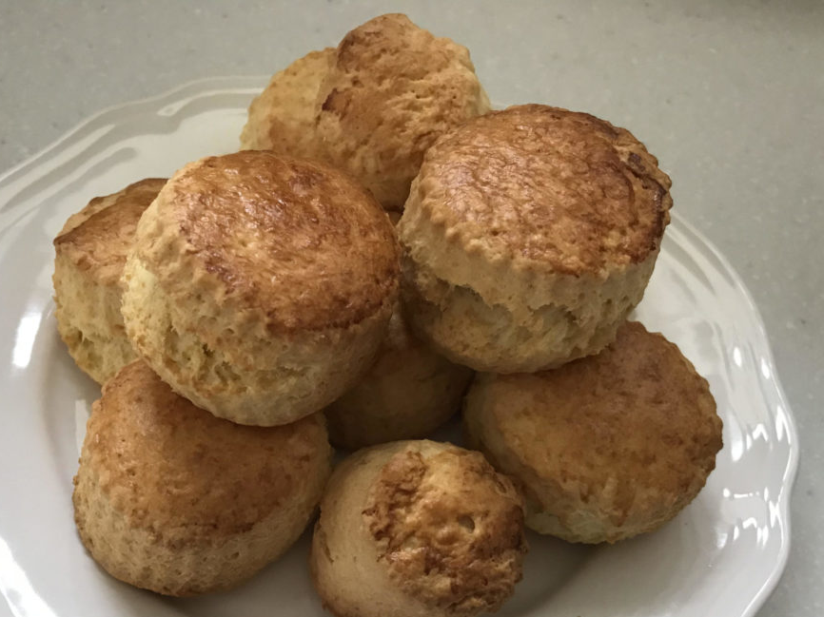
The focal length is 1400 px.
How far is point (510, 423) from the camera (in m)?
0.35
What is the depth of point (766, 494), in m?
0.38
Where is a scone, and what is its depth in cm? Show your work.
Position in the image: (260, 285)
Edges: (145, 357), (382, 211)
Size in pixels = sqrt((382 - 145)**2 + (357 - 211)**2) = 278 px
True size ~ 6.5 cm
Depth = focal length * true size / size in pixels = 1400 * 6.5 / 278 = 32.7 cm
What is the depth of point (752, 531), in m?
0.37
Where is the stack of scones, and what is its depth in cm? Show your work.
Position in the image: (380, 346)
Edges: (92, 409), (643, 292)
Size in pixels = sqrt((643 - 92)**2 + (409 - 292)**2) = 563 px
True size ~ 13.7 cm
Depth = focal length * true size / size in pixels = 1400 * 13.7 / 563 = 34.1 cm
